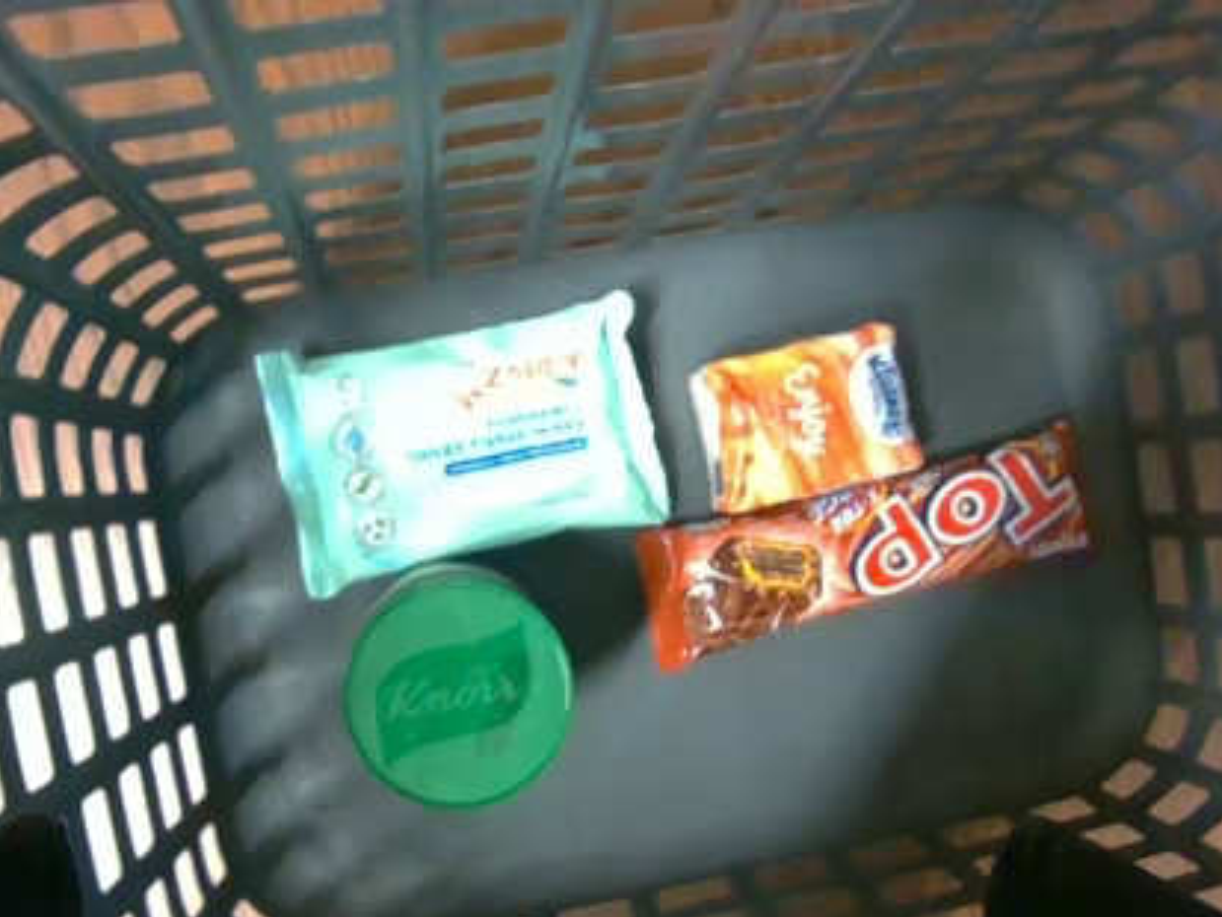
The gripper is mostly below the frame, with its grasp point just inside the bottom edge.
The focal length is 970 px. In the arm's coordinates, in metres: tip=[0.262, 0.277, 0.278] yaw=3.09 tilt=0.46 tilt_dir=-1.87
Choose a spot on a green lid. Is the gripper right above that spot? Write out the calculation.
Green lid: pixel (463, 664)
Spot straight below the gripper: (443, 646)
Error right in the image ≈ 0.005 m
Error up in the image ≈ -0.006 m
Image right, in the arm's axes = (cos(yaw), sin(yaw)) = (cos(3.09), sin(3.09)) = (-0.999, 0.052)
Image up, in the arm's axes = (-sin(yaw), cos(yaw)) = (-0.052, -0.999)
Move = error right × image right + error up × image up = 0.005 × (-0.999, 0.052) + (-0.006) × (-0.052, -0.999) = (-0.005, 0.006) m
Goal = tip + move = (0.262, 0.277) + (-0.005, 0.006) = (0.257, 0.283) m
Length of the move = √((-0.005)² + 0.006²) = 0.008 m
Lined up (within 0.02 m)? 0.008 < 0.02, so yes
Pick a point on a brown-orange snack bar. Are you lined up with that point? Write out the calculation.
Brown-orange snack bar: pixel (791, 563)
Spot straight below the gripper: (443, 646)
Error right in the image ≈ 0.127 m
Error up in the image ≈ 0.022 m
Image right, in the arm's axes = (cos(yaw), sin(yaw)) = (cos(3.09), sin(3.09)) = (-0.999, 0.052)
Image up, in the arm's axes = (-sin(yaw), cos(yaw)) = (-0.052, -0.999)
Move = error right × image right + error up × image up = 0.127 × (-0.999, 0.052) + 0.022 × (-0.052, -0.999) = (-0.128, -0.015) m
Goal = tip + move = (0.262, 0.277) + (-0.128, -0.015) = (0.134, 0.262) m
Length of the move = √((-0.128)² + (-0.015)²) = 0.129 m
Lined up (within 0.02 m)? 0.129 ≥ 0.02, so no
